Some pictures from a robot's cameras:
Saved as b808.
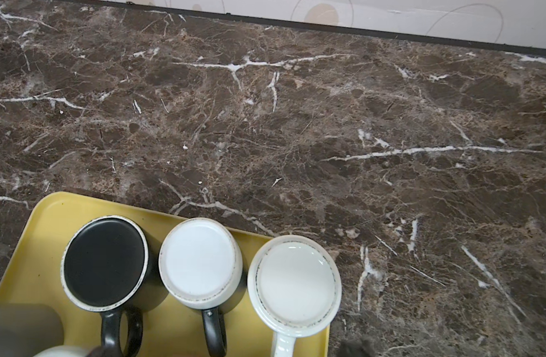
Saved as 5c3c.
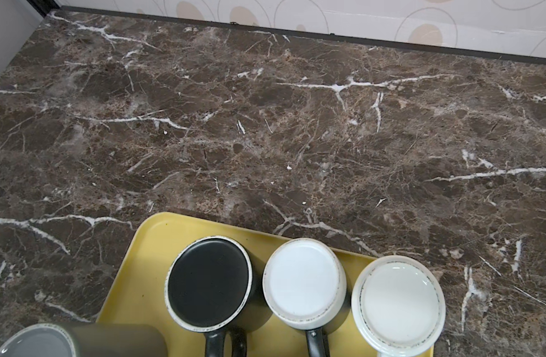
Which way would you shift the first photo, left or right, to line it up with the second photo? right
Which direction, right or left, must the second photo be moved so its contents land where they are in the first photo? left
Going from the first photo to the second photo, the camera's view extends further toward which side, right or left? left
